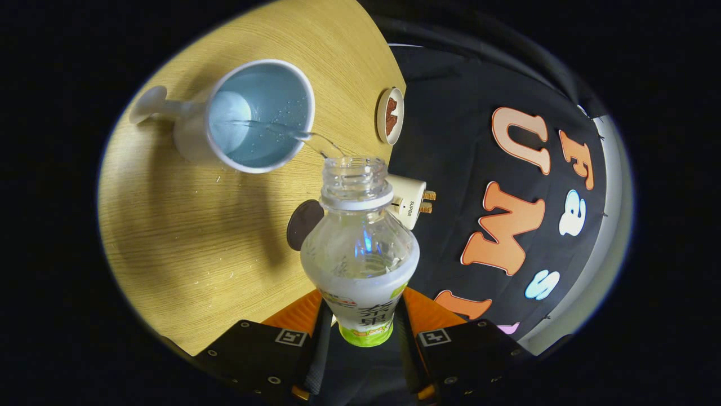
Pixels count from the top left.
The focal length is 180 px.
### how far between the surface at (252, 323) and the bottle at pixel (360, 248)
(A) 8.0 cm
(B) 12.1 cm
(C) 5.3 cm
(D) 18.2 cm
(A)

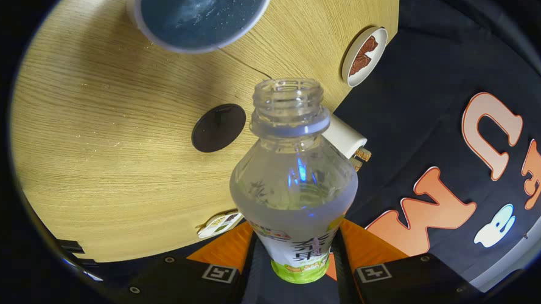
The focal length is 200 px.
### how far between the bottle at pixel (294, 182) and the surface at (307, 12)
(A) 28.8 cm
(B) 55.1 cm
(A)

